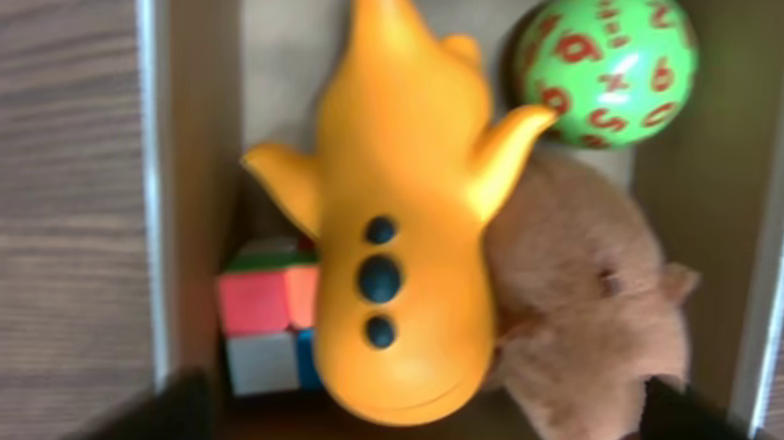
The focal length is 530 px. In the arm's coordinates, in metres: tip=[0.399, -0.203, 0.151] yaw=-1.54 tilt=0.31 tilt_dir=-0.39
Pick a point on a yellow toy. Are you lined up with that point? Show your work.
Yellow toy: at (393, 197)
Going straight down, the gripper lands at: (402, 294)
Error right in the image ≈ -0.002 m
Error up in the image ≈ 0.025 m
Image right, in the arm's axes = (cos(yaw), sin(yaw)) = (cos(-1.54), sin(-1.54)) = (0.031, -1.000)
Image up, in the arm's axes = (-sin(yaw), cos(yaw)) = (1.000, 0.031)
Move = error right * image right + error up * image up = -0.002 * (0.031, -1.000) + 0.025 * (1.000, 0.031) = (0.025, 0.003) m
Goal = tip + move = (0.399, -0.203) + (0.025, 0.003) = (0.424, -0.200) m
Length of the move = sqrt(0.025^2 + 0.003^2) = 0.025 m
Lined up (within 0.02 m)? 0.025 >= 0.02, so no
